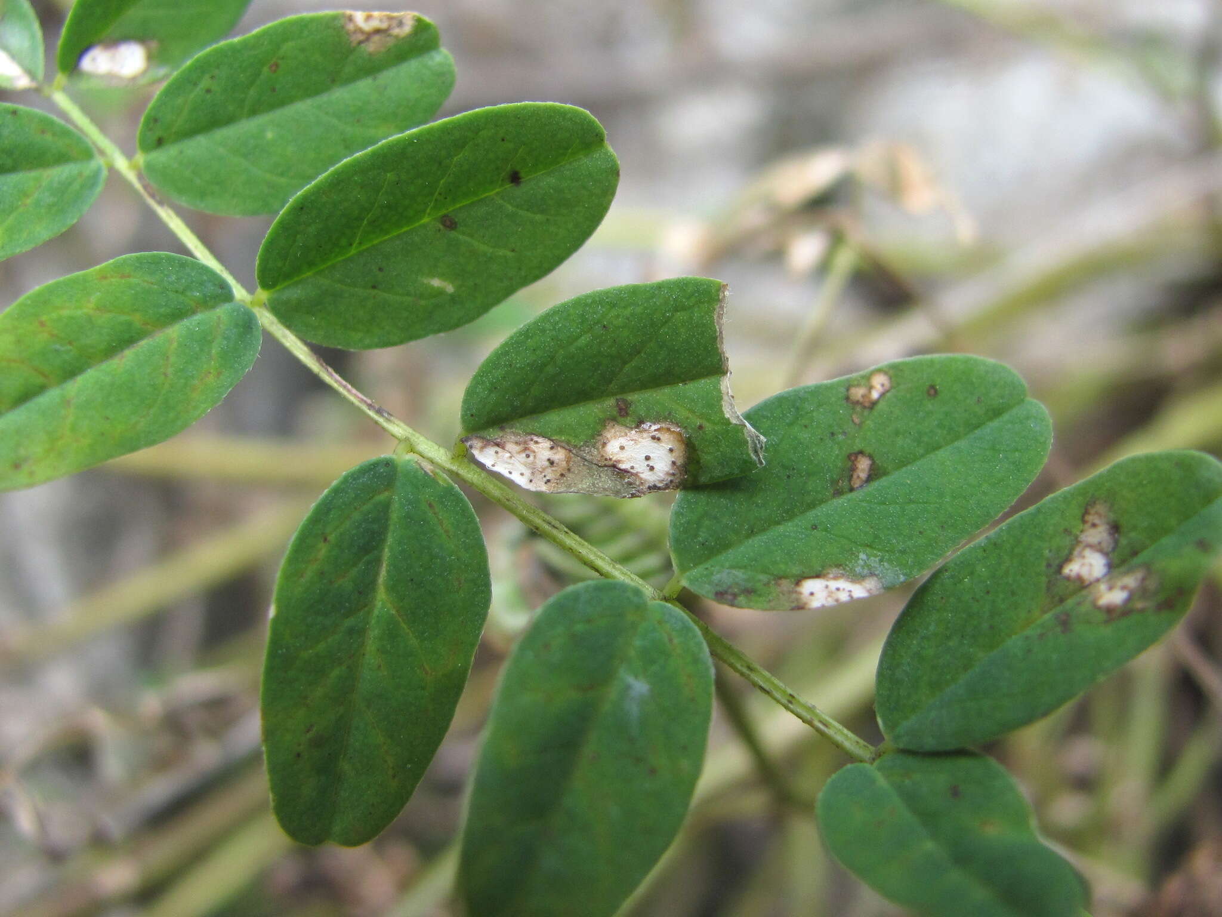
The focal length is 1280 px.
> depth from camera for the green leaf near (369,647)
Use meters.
About 0.05 m from the camera.
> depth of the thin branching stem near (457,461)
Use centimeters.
Close to 5 cm.
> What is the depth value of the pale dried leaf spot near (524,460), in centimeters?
Close to 5 cm.
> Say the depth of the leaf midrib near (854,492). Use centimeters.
The camera is 5 cm from the leaf midrib near (854,492).
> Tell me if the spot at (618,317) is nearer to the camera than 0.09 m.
Yes
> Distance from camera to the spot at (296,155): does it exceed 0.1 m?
No
